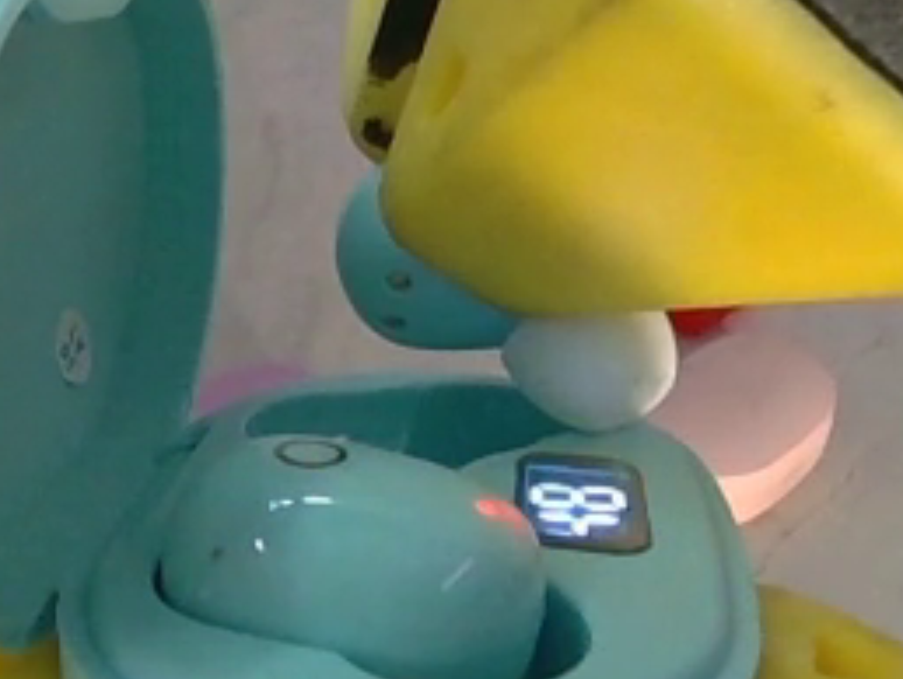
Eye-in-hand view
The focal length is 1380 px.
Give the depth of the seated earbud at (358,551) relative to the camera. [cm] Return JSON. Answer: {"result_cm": 6.9}
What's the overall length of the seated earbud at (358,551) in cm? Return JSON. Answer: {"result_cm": 2.1}
